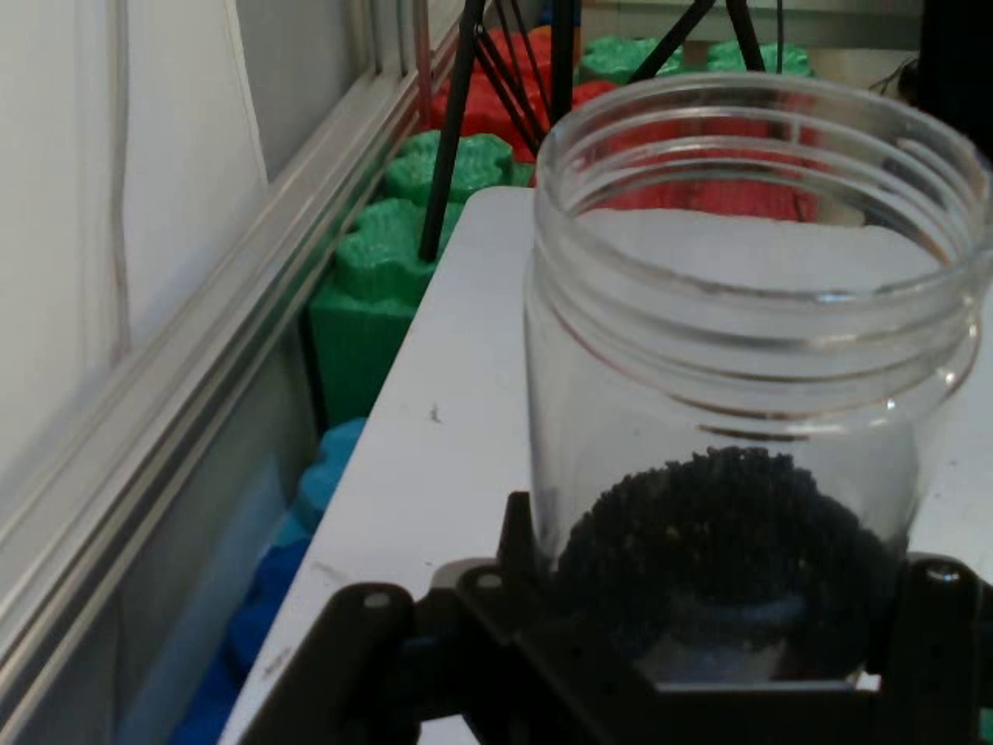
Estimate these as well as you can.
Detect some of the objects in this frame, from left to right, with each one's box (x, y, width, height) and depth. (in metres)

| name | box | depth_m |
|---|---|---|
| blue plastic block | [169, 657, 75, 88] | 0.661 |
| blue plastic block | [223, 540, 86, 141] | 0.690 |
| blue plastic block | [273, 509, 39, 37] | 0.824 |
| blue plastic block | [293, 463, 48, 71] | 0.815 |
| green plastic block | [309, 199, 153, 225] | 0.820 |
| blue plastic block | [318, 418, 48, 52] | 0.849 |
| green plastic block | [385, 130, 129, 76] | 0.954 |
| black tripod | [419, 0, 346, 262] | 0.750 |
| red plastic block | [431, 74, 185, 89] | 1.041 |
| red plastic block | [473, 29, 78, 63] | 1.222 |
| green plastic block | [509, 161, 26, 27] | 0.975 |
| green plastic block | [577, 37, 106, 48] | 1.159 |
| green plastic block | [708, 40, 105, 36] | 1.179 |

